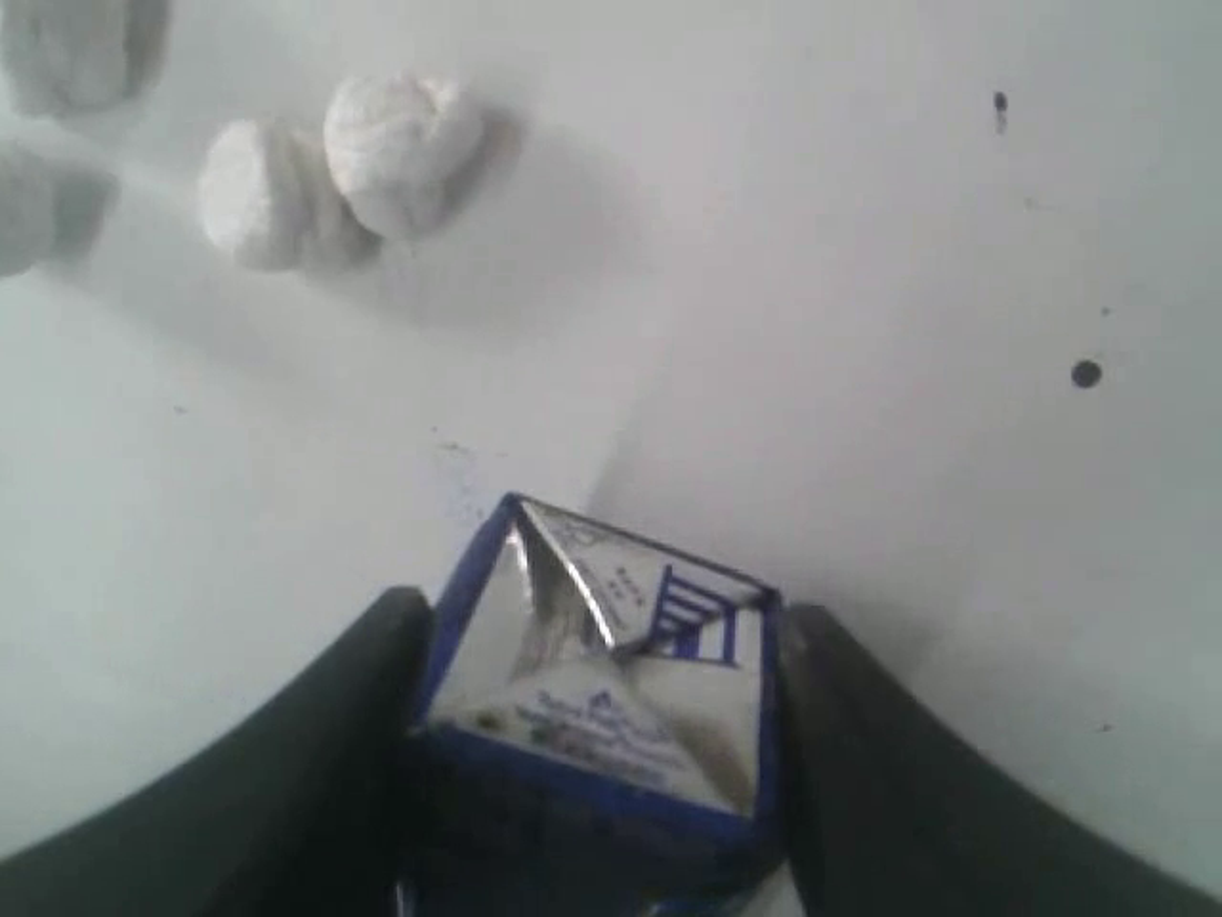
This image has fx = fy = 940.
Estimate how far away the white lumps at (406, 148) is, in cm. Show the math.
Physical size ≈ 2.4 cm
Endpoints: (406, 75), (406, 239)
Size in pixels = 239 - 75 = 164 px
Distance = focal length · physical size / size in pixels = 940 · 2.4 / 164 = 13.8 cm
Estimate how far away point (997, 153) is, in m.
0.13
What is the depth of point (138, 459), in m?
0.16
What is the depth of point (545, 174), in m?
0.14
